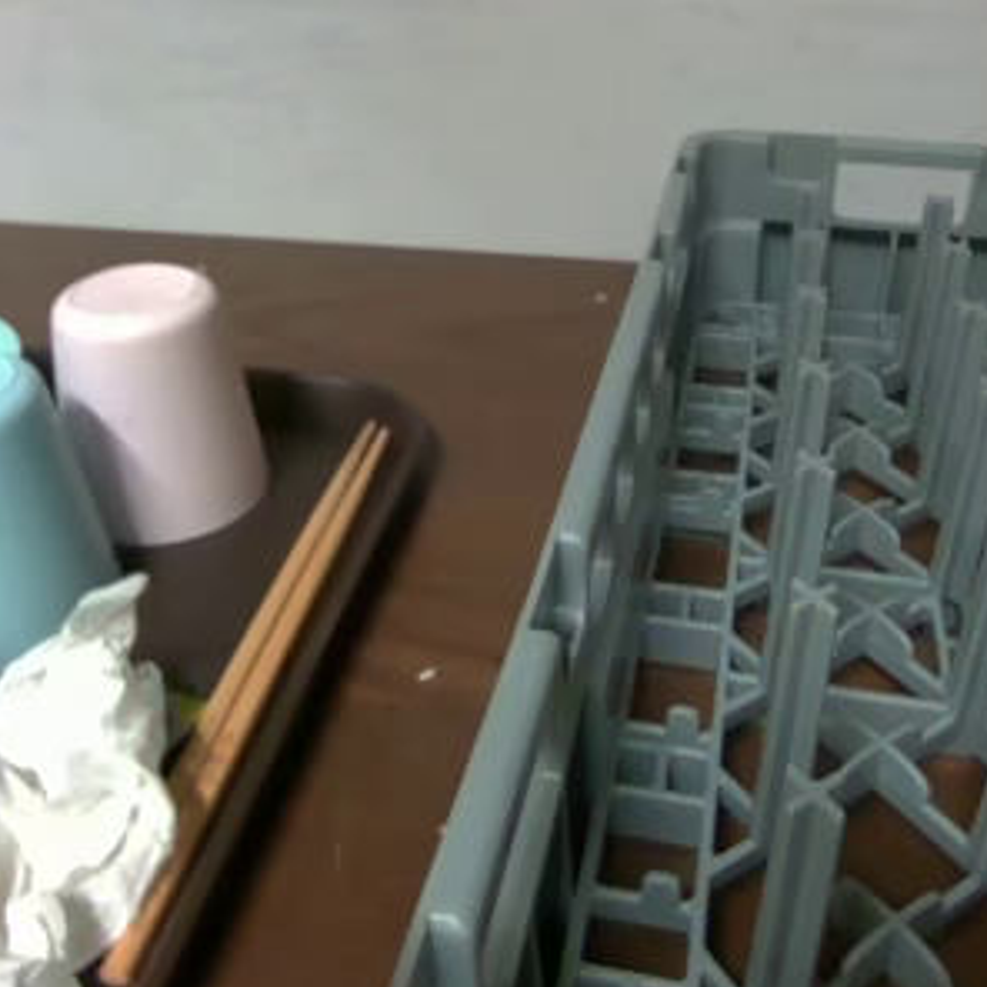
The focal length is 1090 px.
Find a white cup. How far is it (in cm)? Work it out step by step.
Position in the image: (141, 341)
Endpoints: (115, 267), (195, 535)
Size in the image = √((195 - 115)² + (535 - 267)²) = 280 px
True size ≈ 10.0 cm
Distance = focal length · true size / size in the image = 1090 · 10.0 / 280 = 38.9 cm
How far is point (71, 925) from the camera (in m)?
0.241
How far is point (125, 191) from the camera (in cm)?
65.3
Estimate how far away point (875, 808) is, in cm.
28.7
